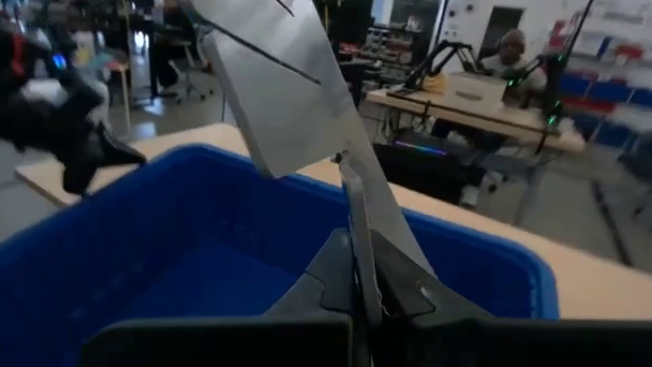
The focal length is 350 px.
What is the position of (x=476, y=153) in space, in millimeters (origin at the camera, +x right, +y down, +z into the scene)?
(1013, -198, 2344)

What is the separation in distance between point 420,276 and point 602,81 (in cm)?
551.3

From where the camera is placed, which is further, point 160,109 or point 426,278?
point 160,109

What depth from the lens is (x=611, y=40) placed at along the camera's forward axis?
13.737 ft

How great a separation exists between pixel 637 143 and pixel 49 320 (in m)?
4.256

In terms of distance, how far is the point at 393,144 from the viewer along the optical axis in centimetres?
232.3

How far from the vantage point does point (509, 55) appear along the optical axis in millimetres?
2984

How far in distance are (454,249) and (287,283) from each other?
0.925 ft

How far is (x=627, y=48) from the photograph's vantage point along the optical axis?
4126mm

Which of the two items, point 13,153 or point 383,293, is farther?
point 13,153

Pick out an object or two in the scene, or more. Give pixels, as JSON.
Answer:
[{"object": "grey sheet", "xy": [284, 83]}]

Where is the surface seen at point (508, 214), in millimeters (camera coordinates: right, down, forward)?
(1438, 241, 2733)

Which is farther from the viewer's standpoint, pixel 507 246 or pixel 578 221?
pixel 578 221

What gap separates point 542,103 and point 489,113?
52.5 cm

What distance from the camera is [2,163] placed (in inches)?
96.03

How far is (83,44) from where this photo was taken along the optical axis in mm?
2685

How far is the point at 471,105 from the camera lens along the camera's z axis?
6.615ft

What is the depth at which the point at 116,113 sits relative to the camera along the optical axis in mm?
3309
